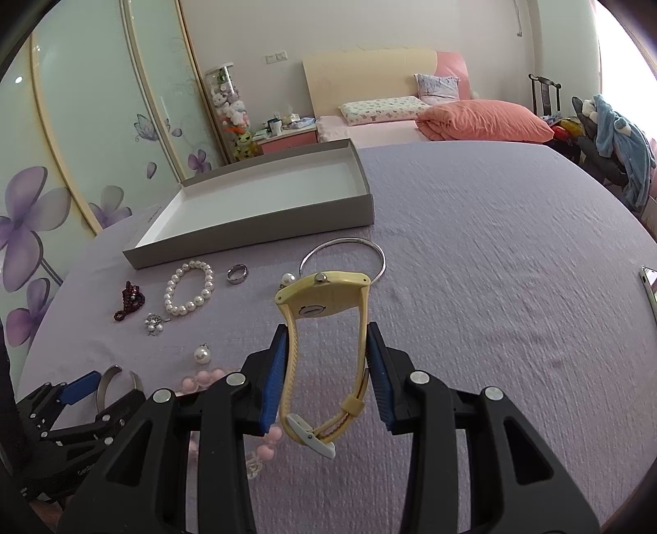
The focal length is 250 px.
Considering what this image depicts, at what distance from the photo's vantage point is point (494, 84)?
164.6 centimetres

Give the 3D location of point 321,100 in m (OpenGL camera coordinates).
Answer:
(-0.049, 1.387, -1.782)

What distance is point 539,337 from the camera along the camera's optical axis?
0.421 feet

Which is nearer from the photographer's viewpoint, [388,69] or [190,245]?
[190,245]

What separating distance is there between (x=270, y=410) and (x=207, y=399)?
20 millimetres

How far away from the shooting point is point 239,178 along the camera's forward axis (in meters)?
0.404

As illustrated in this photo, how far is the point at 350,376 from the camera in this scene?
0.147 m

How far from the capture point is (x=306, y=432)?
93 millimetres

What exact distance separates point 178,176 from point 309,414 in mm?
1664

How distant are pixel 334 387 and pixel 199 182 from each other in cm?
42.8

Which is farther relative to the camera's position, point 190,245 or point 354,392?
point 190,245

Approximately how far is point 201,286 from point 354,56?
2204mm

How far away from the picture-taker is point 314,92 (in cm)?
173.5

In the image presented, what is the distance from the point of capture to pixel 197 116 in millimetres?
1564

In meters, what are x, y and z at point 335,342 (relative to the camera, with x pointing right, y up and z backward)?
(0.005, -0.051, -0.166)

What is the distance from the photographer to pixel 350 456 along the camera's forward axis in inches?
4.34

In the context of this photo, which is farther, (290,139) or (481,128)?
(290,139)

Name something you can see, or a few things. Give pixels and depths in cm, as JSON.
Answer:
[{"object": "lilac cloth", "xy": [493, 267], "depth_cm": 18.2}, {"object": "yellow watch", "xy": [325, 300], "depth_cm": 12.6}, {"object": "orange quilt", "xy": [485, 117], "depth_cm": 88.8}]
